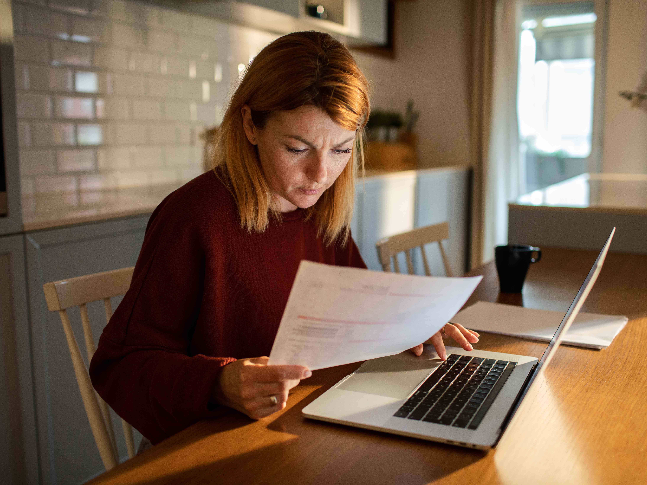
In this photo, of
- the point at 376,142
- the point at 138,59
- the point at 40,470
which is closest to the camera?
the point at 40,470

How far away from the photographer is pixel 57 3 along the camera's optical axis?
2242mm

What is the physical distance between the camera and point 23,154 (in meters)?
2.22

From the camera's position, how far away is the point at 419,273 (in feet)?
12.7

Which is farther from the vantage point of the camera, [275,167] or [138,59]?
[138,59]

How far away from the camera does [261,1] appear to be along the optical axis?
2.74 meters

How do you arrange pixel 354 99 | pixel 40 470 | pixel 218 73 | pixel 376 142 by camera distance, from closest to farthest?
1. pixel 354 99
2. pixel 40 470
3. pixel 218 73
4. pixel 376 142

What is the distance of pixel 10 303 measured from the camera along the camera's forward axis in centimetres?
167

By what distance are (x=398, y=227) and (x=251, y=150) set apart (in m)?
2.60

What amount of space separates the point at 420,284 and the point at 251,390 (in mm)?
270

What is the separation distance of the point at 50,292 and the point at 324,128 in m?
0.59

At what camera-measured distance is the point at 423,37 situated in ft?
15.2

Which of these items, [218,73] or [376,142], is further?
[376,142]

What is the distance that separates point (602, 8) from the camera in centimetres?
409

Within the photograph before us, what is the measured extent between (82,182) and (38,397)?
0.99m

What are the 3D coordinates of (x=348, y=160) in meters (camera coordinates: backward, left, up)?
(-1.18, -0.05, 0.16)

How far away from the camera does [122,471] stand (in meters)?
0.69

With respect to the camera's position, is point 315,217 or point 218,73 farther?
point 218,73

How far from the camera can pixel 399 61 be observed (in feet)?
15.6

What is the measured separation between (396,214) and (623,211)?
5.47ft

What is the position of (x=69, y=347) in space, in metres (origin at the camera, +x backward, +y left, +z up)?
(-1.24, 0.52, -0.21)

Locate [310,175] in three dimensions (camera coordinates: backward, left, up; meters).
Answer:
(-1.04, 0.02, 0.12)

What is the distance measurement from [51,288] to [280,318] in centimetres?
43
